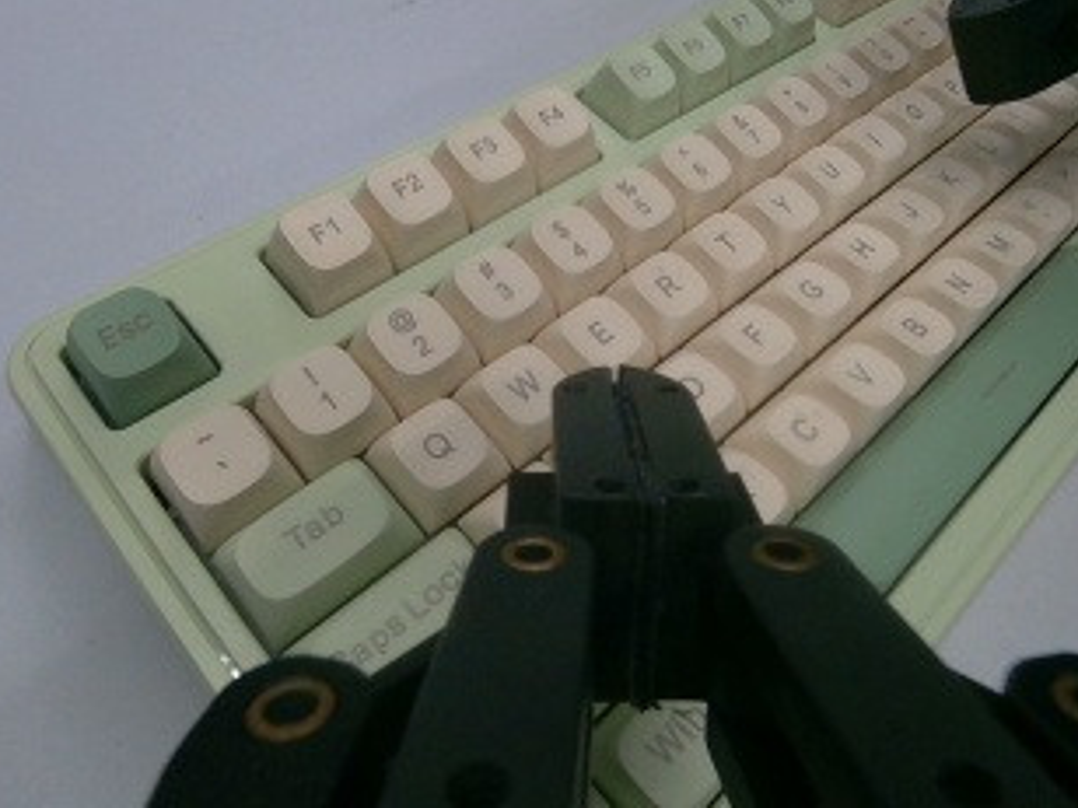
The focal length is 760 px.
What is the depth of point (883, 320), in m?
0.152
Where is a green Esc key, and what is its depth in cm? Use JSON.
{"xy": [141, 362], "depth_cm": 12.1}
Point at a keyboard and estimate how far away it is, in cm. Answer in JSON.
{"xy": [743, 215], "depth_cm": 16.5}
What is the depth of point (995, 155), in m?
0.186
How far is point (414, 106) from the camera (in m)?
0.222
